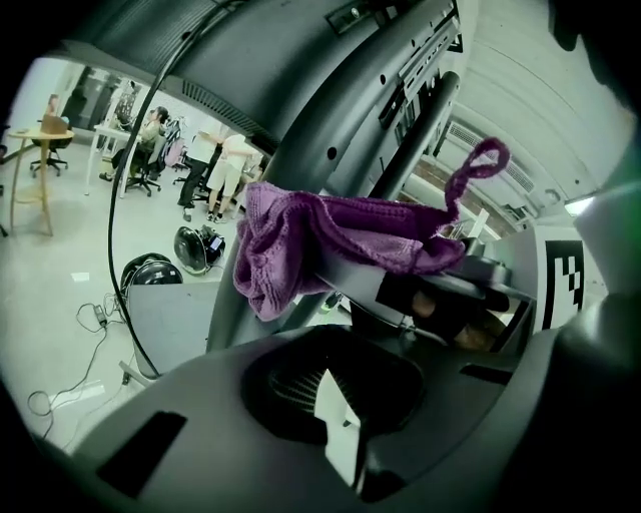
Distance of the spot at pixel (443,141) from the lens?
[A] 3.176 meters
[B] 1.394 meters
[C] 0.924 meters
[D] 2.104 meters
B
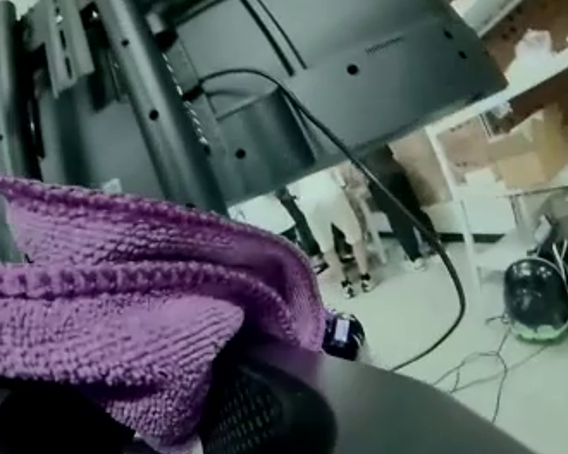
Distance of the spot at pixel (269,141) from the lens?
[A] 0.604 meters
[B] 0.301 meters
B
